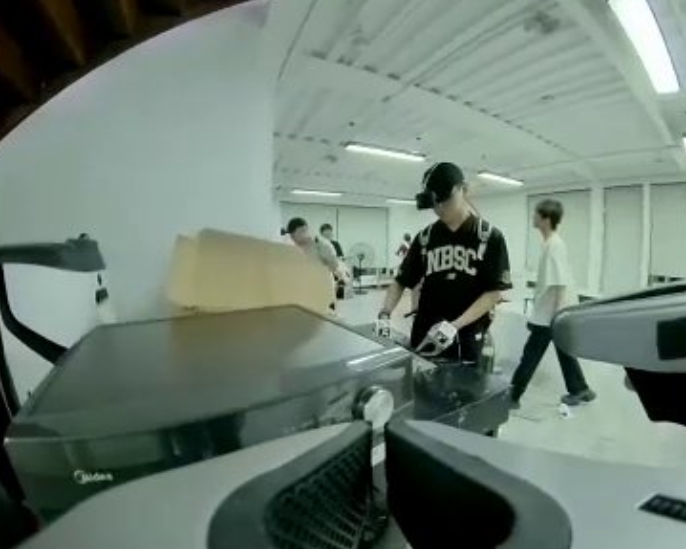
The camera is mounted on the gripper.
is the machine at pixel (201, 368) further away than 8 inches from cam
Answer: yes
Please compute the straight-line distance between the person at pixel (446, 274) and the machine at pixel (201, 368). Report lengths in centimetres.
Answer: 107.9 centimetres
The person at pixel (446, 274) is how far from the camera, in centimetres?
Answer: 124.3 centimetres
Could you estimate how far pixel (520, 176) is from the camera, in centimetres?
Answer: 434.7 centimetres
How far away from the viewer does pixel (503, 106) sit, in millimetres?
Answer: 2549 millimetres
